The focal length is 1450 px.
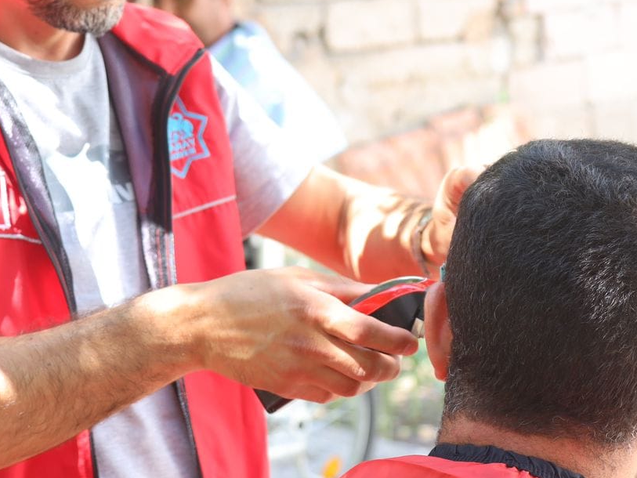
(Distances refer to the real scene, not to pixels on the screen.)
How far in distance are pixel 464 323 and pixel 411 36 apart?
5.21 meters

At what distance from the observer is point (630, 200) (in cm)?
144

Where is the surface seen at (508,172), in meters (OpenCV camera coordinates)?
(0.20, -0.07, 1.50)

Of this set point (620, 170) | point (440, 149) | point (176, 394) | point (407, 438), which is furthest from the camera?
point (440, 149)

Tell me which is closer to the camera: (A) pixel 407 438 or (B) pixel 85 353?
(B) pixel 85 353

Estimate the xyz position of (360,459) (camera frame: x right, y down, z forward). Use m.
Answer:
(0.14, 0.74, 4.90)

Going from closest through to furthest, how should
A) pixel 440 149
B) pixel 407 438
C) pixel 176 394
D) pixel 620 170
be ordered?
pixel 620 170, pixel 176 394, pixel 407 438, pixel 440 149

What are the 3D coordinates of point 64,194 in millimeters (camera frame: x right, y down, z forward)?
(-312, -55, 1805)

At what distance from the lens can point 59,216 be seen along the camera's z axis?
5.85 ft

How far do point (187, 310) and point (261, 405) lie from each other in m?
0.50

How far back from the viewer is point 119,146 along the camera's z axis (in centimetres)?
190

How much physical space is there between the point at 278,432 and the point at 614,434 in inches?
135

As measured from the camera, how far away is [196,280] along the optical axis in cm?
191

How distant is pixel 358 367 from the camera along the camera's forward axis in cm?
147

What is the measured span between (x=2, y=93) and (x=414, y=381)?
13.3ft

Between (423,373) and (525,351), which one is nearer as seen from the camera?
(525,351)

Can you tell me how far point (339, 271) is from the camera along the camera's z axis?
6.86 ft

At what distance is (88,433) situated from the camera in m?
1.72

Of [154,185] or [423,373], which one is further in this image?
[423,373]

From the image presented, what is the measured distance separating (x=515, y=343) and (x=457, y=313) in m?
0.08

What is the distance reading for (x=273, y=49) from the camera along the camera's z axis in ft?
13.6

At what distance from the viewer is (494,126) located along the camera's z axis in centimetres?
656

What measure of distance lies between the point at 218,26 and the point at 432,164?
211 centimetres
